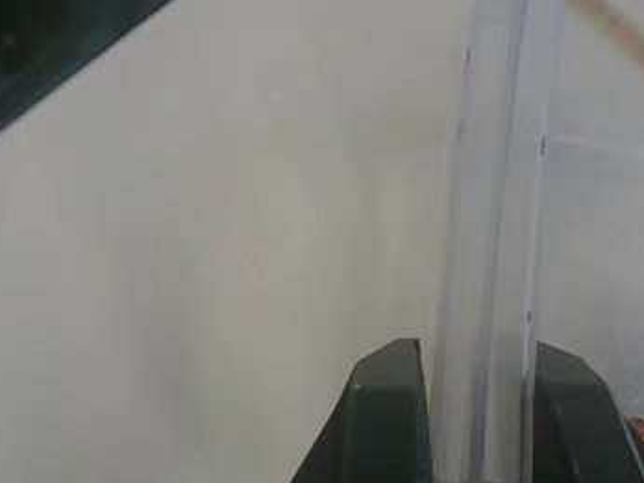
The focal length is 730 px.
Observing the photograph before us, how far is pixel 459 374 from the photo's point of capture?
8.6cm

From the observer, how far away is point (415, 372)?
0.079 meters

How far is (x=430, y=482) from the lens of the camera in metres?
0.064

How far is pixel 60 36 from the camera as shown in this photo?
996 mm

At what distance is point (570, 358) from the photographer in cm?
8.3

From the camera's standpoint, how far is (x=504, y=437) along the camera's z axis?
0.081 m
